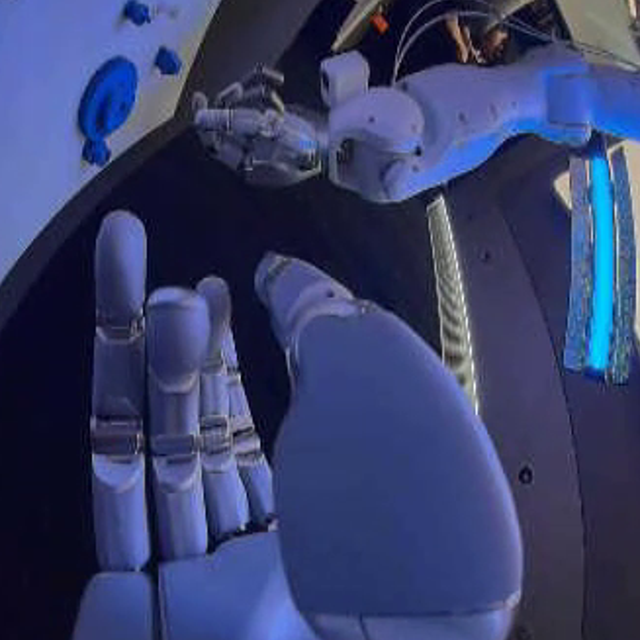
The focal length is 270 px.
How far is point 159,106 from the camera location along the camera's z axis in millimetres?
245

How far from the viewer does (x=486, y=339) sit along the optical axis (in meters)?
1.663

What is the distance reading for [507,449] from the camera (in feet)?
4.093

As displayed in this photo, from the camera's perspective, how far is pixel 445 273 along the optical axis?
2.213 meters

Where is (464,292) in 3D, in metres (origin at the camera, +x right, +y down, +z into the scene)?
(1.162, -0.206, 1.965)

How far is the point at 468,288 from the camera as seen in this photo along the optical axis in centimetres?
195.2

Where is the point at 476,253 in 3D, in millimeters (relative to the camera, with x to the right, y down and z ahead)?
(1300, -478, 1993)

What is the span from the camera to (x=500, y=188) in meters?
1.981

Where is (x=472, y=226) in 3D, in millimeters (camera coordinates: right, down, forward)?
(1354, -703, 2121)

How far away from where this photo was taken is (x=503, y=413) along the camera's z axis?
1359mm

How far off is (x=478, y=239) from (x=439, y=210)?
64.5cm

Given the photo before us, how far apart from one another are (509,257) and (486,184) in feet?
2.481

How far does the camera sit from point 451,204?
2437mm

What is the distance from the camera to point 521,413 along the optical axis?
1.268 metres
